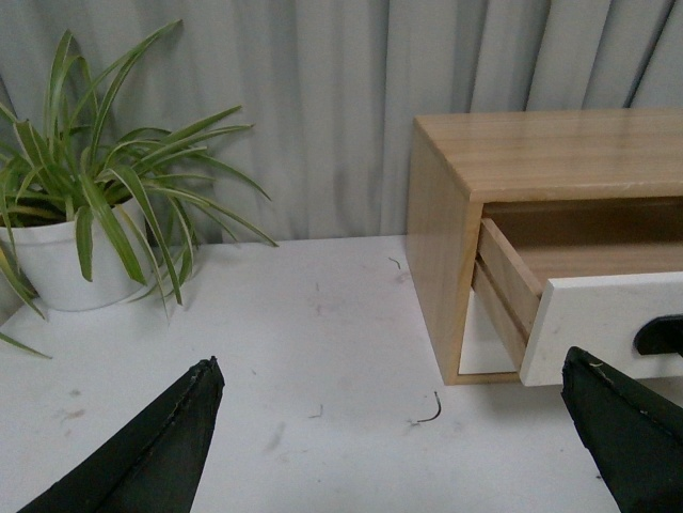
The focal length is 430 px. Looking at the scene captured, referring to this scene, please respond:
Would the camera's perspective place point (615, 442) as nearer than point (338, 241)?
Yes

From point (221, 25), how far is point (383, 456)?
0.514 metres

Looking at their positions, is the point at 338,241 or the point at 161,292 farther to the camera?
the point at 338,241

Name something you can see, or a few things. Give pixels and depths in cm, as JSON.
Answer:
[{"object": "white pot", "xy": [59, 267], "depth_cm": 49.4}]

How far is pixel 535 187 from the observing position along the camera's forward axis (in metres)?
0.314

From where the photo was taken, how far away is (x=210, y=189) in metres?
0.628

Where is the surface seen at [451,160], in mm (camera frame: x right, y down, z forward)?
(97, -89, 374)

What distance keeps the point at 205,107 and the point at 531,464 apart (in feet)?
1.797

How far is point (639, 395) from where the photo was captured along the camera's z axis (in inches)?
3.16

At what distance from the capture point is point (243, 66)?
54.4 centimetres

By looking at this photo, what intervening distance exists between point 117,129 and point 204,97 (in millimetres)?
129

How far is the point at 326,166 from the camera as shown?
622 millimetres

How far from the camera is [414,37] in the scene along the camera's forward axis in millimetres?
521

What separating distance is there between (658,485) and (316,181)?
58.8cm

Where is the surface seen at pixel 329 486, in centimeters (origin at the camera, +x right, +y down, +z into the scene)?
(-1.0, 17.9, 33.9)

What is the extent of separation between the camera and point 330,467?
353mm

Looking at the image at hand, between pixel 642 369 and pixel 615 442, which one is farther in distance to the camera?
pixel 642 369

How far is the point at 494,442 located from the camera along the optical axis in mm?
367
